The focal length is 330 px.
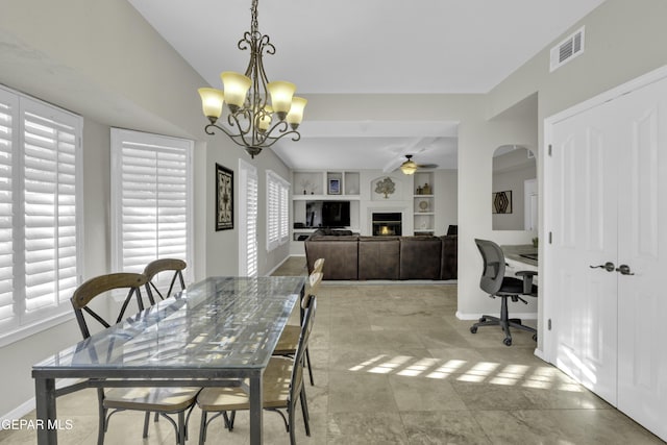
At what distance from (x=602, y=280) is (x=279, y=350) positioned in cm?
225

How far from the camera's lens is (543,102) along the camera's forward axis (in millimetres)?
2889

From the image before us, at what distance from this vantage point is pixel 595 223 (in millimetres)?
2311

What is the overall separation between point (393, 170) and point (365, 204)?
1321mm

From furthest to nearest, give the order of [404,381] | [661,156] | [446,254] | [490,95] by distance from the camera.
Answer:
[446,254], [490,95], [404,381], [661,156]

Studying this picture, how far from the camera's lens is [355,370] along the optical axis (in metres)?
2.68

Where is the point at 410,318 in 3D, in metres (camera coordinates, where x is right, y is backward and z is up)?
(0.95, -4.04, -1.19)

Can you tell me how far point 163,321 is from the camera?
66.2 inches

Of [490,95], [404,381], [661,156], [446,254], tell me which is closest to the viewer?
[661,156]

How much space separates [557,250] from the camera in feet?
8.97

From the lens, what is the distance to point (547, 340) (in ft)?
9.35

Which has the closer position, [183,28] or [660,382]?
[660,382]

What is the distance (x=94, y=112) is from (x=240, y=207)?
97.5 inches

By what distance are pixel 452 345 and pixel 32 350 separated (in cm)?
334

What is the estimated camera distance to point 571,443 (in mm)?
1829

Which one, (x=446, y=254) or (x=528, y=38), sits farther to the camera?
(x=446, y=254)

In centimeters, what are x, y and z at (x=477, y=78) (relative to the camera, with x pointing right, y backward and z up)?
(156, -351, 155)

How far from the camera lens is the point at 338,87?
12.2 ft

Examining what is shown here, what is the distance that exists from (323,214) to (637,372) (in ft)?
27.0

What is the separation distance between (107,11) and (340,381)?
9.78 feet

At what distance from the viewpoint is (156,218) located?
3.12 metres

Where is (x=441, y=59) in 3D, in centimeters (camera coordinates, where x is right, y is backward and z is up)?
(102, -309, 154)

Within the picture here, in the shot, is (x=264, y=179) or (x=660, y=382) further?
(x=264, y=179)
